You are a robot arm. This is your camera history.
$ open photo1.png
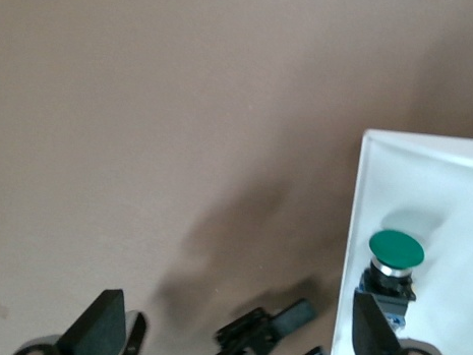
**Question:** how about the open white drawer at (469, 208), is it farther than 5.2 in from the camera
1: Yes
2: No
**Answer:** 1

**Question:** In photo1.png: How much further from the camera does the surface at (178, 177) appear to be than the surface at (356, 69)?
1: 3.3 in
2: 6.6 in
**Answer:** 1

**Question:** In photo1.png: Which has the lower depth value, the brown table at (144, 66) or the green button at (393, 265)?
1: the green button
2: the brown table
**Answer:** 1

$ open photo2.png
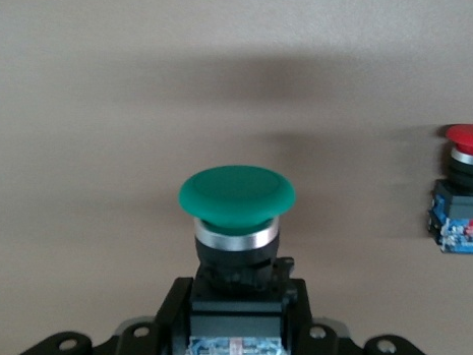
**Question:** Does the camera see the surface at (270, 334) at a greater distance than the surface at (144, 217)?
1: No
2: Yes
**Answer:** 1

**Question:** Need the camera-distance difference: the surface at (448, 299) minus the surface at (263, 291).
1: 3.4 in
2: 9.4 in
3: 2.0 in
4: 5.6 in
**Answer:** 4

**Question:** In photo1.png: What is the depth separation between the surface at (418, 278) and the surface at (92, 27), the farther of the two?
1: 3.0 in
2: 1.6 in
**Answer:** 1

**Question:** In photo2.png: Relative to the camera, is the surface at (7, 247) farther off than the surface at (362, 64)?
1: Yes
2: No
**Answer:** 1

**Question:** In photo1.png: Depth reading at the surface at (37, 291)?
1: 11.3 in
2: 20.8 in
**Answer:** 2

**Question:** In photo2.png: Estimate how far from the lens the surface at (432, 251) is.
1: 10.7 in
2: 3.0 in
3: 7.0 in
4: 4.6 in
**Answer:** 1

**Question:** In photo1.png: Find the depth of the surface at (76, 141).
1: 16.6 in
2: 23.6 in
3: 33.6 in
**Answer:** 1

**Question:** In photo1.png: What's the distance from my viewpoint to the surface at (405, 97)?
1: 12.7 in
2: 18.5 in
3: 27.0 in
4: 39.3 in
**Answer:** 1

